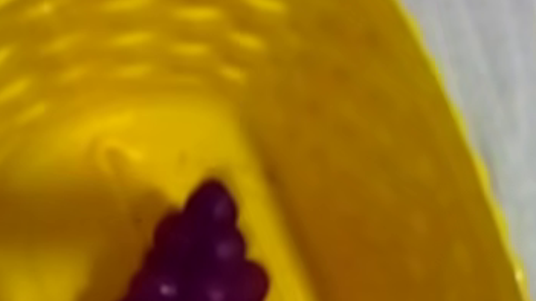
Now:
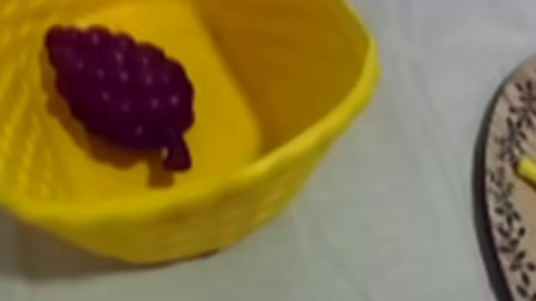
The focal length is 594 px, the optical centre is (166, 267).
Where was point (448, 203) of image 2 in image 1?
out of view
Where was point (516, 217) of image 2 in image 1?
out of view
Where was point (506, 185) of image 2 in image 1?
out of view
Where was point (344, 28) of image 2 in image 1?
out of view
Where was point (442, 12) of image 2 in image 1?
out of view
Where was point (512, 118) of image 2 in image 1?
out of view
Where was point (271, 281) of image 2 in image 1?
out of view
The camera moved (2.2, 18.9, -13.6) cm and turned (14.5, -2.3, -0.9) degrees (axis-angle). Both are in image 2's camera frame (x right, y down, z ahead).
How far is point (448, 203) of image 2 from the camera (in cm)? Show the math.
Same point in image 1: out of view, so can't triangulate
Depth ≈ 34.5 cm
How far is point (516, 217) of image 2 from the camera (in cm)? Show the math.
Same point in image 1: out of view, so can't triangulate
Depth ≈ 32.8 cm
